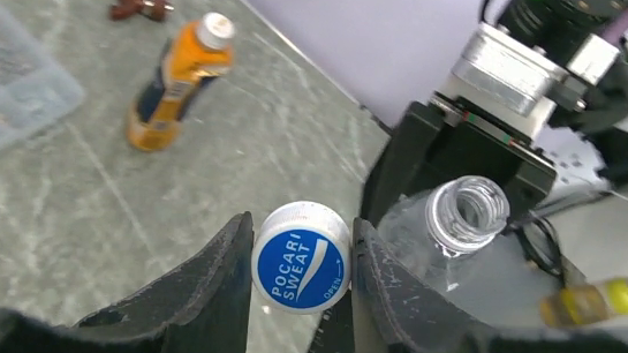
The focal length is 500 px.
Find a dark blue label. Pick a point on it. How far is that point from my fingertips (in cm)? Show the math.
Where the fingertips would meet: at (306, 229), depth ~ 14.9 cm
Dark blue label: at (299, 260), depth ~ 13.5 cm
Forward = object depth - fingertip depth = 13.5 - 14.9 = -1.4 cm
Right of the fingertips ~ -0.2 cm
Down from the fingertips ~ 0.7 cm
Total distance = sqrt(forward**2 + right**2 + down**2) = sqrt((-1.4)**2 + (-0.2)**2 + 0.7**2) = 1.6 cm
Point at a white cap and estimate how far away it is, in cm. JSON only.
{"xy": [214, 29], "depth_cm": 46.5}
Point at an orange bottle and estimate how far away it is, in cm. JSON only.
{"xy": [197, 57], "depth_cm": 47.8}
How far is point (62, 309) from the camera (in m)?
0.48
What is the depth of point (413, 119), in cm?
27.6
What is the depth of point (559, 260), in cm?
108.9
